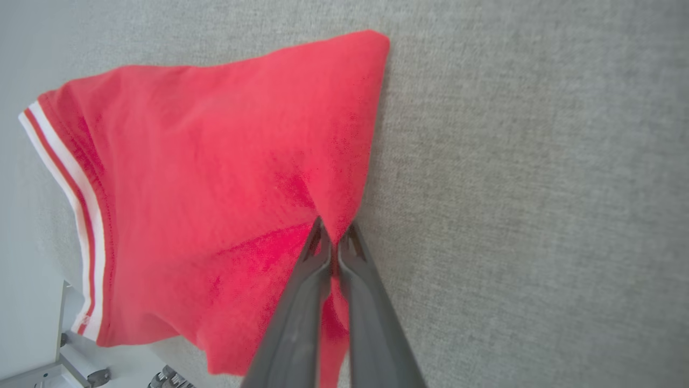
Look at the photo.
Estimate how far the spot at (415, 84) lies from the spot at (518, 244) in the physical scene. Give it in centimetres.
About 6.8 centimeters
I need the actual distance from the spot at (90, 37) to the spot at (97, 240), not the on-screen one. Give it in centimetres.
About 19.0 centimeters
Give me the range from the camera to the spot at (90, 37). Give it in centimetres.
About 22.4 centimeters
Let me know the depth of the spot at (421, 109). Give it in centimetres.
About 9.9 centimeters
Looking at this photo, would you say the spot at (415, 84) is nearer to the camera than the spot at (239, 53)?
Yes
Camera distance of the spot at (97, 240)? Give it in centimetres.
About 17.0 centimeters
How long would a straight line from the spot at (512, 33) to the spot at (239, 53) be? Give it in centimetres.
About 12.4 centimeters
